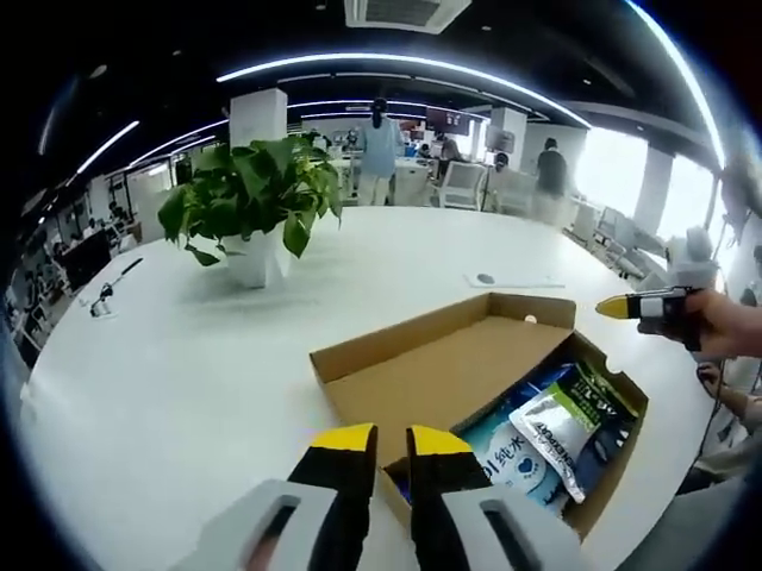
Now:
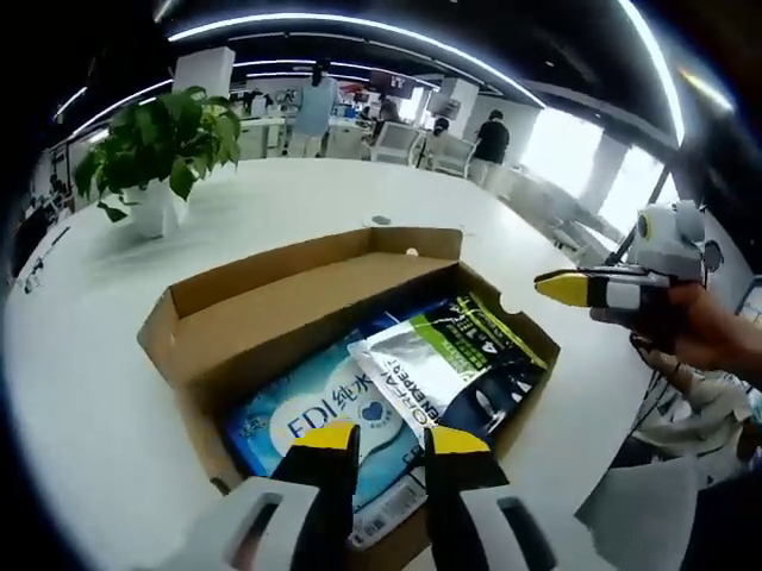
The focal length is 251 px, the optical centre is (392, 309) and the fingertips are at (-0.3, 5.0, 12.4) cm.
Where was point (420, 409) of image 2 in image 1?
[561, 460]
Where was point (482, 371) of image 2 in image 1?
[598, 425]
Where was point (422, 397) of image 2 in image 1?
[562, 451]
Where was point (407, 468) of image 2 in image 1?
[544, 505]
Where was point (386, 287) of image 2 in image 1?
[532, 363]
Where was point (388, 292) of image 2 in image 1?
[533, 368]
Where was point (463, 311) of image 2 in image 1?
[581, 375]
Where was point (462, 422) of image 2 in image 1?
[587, 466]
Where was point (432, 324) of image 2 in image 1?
[563, 390]
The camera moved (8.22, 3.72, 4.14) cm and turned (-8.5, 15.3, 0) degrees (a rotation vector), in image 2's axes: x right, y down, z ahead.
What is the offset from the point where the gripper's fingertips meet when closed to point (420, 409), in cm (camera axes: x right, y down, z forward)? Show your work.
In image 1: (561, 460)
Lens distortion: too large to triangulate
Estimated depth ≈ 16.3 cm
Right of the camera ≈ 1.9 cm
Down from the camera ≈ 6.9 cm
Offset = (right, down, depth) - fingertips = (1.9, 6.9, 16.3) - (-0.3, 5.0, 12.4) = (2.2, 1.9, 3.9) cm
Between the fingers? no
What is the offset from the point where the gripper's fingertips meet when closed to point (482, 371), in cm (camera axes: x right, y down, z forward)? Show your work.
In image 1: (598, 425)
Lens distortion: too large to triangulate
Estimated depth ≈ 19.6 cm
Right of the camera ≈ 7.6 cm
Down from the camera ≈ 5.2 cm
Offset = (right, down, depth) - fingertips = (7.6, 5.2, 19.6) - (-0.3, 5.0, 12.4) = (7.9, 0.2, 7.2) cm
Between the fingers? no
